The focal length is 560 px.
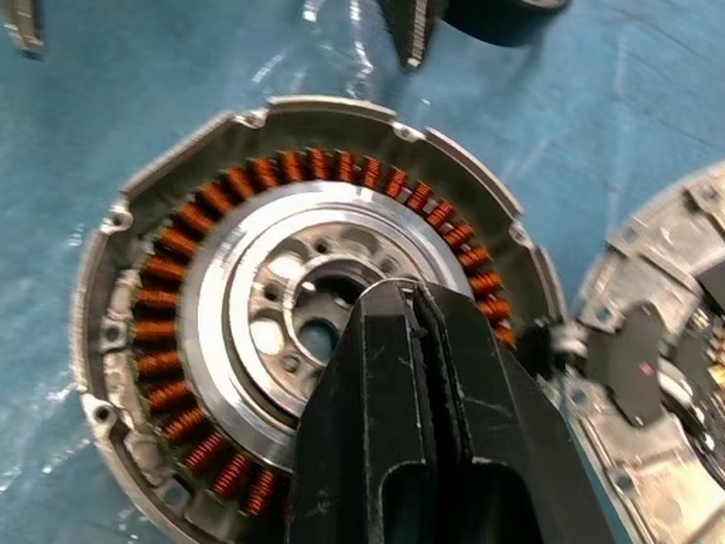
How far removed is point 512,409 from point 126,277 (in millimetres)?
73

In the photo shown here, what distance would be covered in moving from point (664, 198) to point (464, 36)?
0.323 feet

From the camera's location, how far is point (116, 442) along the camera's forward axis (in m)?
0.09

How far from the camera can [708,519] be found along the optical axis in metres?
0.11

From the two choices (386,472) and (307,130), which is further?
(307,130)

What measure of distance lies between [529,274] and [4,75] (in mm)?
137

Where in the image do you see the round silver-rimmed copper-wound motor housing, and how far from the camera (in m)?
(180,332), 0.101 m

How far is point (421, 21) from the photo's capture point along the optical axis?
0.377 ft

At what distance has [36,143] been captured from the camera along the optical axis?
0.13m

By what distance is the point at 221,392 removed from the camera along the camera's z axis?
0.10 metres

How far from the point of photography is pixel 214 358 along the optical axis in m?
0.10

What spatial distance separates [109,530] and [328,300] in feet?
0.21

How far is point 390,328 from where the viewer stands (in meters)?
0.08

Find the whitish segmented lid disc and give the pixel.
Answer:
(704,375)

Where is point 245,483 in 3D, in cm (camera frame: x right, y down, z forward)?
(-2.0, 3.7, 9.7)

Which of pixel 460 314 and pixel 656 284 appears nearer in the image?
pixel 460 314

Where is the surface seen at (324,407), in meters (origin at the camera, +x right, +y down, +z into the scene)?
(-0.005, 0.016, 0.067)

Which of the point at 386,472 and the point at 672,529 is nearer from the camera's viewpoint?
the point at 386,472

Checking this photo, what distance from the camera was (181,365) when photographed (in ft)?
0.33
